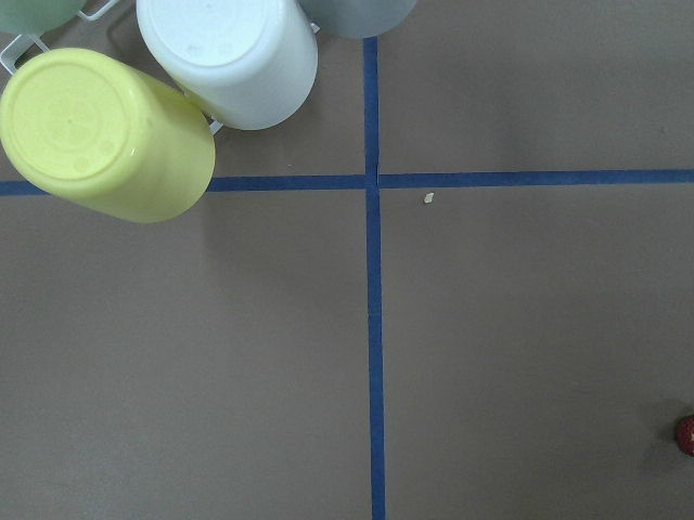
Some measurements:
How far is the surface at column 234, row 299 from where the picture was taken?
35.1 centimeters
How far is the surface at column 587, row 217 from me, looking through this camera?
35.4 centimeters
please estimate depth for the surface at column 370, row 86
34.6 centimeters
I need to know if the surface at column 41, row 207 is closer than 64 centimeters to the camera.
yes
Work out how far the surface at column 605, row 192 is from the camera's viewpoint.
35.3 centimeters
